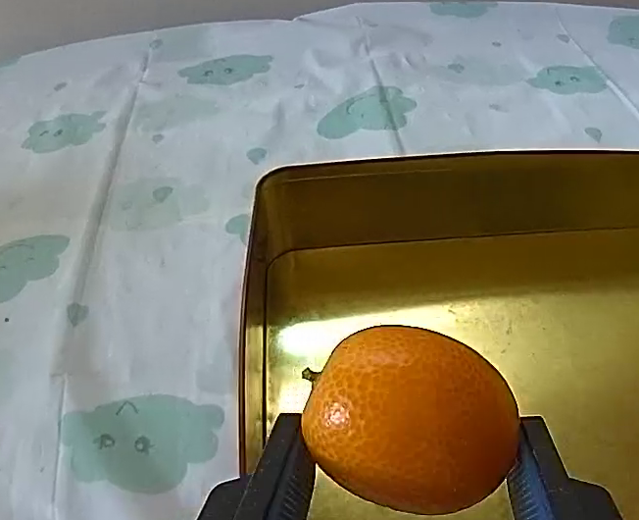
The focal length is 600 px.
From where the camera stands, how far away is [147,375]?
0.791 feet

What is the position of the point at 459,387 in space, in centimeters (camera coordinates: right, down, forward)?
(2.4, 2.2, 10.2)

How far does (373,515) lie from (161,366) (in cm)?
10.7

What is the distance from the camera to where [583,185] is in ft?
0.812

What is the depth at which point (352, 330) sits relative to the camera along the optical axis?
250 mm

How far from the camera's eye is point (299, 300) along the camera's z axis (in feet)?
0.859

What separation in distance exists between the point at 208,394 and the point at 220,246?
84 millimetres

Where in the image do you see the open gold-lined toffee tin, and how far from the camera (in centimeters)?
[602, 189], 24.9 centimeters

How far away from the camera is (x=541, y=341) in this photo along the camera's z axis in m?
0.237

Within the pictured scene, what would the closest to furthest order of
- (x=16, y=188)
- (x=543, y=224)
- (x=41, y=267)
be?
1. (x=543, y=224)
2. (x=41, y=267)
3. (x=16, y=188)

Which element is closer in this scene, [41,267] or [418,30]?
[41,267]

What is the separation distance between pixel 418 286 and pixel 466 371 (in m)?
0.159

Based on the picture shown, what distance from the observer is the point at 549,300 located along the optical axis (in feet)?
0.825

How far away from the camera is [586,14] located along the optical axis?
1.521ft

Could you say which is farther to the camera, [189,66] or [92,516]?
[189,66]

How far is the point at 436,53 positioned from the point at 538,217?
0.208 meters

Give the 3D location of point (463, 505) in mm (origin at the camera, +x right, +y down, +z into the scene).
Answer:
(25, 44, 100)

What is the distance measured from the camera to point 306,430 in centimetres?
10.9
